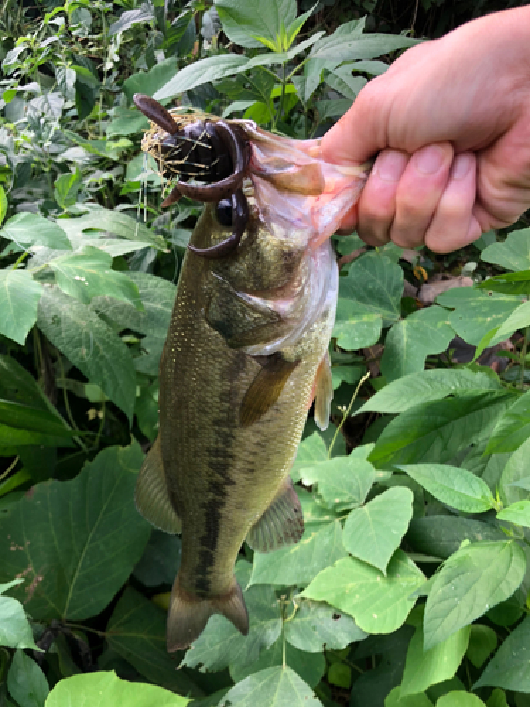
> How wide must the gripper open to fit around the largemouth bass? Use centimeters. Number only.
10.2
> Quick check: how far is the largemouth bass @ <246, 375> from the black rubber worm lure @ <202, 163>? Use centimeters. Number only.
13.0
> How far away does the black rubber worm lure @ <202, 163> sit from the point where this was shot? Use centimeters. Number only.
38.0
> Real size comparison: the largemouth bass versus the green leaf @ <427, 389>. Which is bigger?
largemouth bass
